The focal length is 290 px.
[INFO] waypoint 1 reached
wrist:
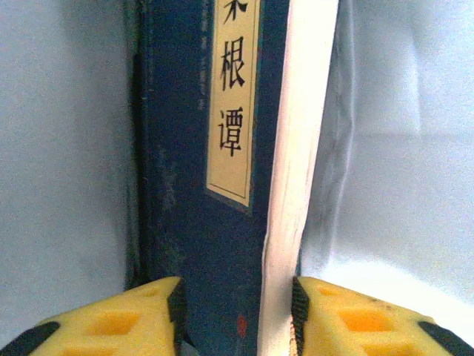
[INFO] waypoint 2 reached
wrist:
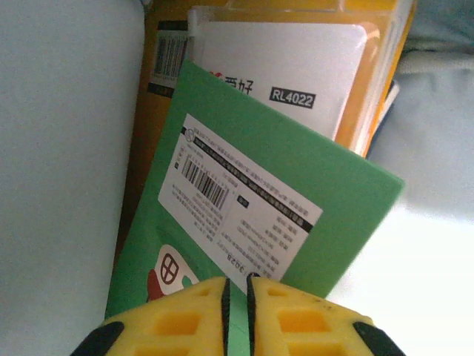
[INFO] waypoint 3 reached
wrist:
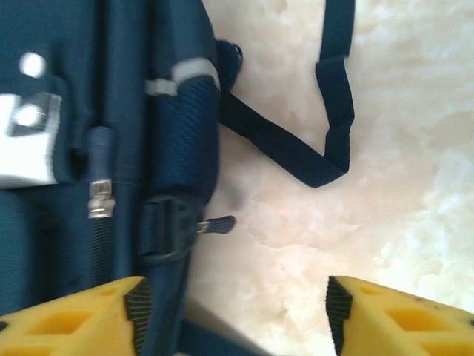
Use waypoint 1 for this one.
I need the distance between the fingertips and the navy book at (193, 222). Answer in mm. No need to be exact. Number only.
47
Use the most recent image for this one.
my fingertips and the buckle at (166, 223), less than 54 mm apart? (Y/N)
N
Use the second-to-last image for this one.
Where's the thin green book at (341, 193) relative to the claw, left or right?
right
